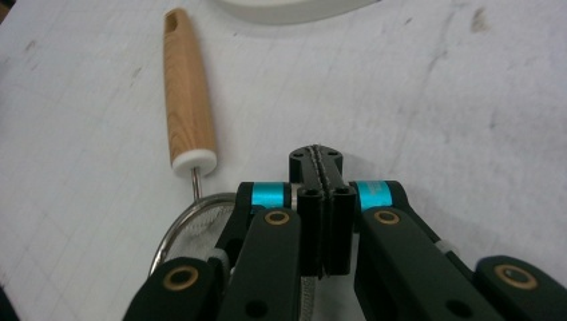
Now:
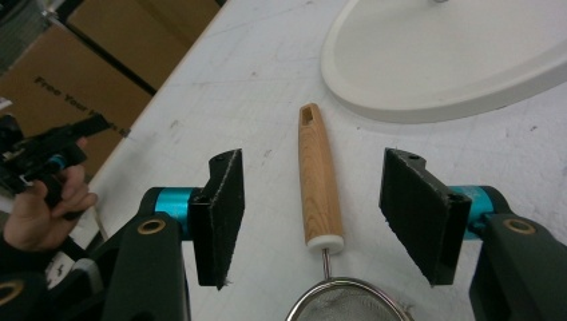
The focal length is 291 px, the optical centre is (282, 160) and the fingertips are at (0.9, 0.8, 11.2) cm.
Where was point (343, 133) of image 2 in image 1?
[218, 41]
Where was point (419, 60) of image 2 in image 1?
out of view
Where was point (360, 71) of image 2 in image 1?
out of view
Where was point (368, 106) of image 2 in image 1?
[246, 5]
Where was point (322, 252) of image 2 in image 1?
[191, 172]
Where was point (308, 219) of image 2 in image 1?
[172, 137]
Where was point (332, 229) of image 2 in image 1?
[198, 143]
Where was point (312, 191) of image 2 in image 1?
[175, 105]
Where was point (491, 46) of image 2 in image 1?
out of view
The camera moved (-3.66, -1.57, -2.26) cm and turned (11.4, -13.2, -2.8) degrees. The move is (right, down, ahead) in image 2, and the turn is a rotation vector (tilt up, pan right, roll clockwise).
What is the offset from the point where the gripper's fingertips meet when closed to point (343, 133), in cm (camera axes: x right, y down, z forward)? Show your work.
In image 1: (218, 41)
Lens distortion: small
Without the rotation = (218, 41) rotated by (-11.4, 13.2, 2.8) degrees = (292, 105)
Shift in x = 292 − 343 = -51 px
Pixels from centre = 292 − 282 = 10 px
Depth = (focal length × move right − pixels from centre × move ahead) / shift = (291 × (-3.66) − 10 × (-2.26)) / (-51) = (-1065.06 − (-22.6)) / (-51) = -1042.46 / (-51) = 20.4 cm
Right of the camera = (x − centre x) × depth / focal length = (343 − 282) × 20.4 / 291 = 4.3 cm
Down from the camera = (y − centre y) × depth / focal length = (133 − 160) × 20.4 / 291 = -1.9 cm
From the fingertips = (right, down, depth) − fingertips = (4.3, -1.9, 20.4) − (0.9, 0.8, 11.2) = (3.4, -2.7, 9.2) cm
Between the fingers? no
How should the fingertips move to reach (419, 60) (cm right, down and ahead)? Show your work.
In image 1: out of view, so can't triangulate
Depth by eye ≈ 18.3 cm
Right of the camera = (x − centre x) × depth / focal length = (419 − 282) × 18.3 / 291 = 8.6 cm
Down from the camera = (y − centre y) × depth / focal length = (60 − 160) × 18.3 / 291 = -6.3 cm
From the fingertips = (right, down, depth) − fingertips = (8.6, -6.3, 18.3) − (0.9, 0.8, 11.2) = (7.7, -7.1, 7.1) cm
Between the fingers? no
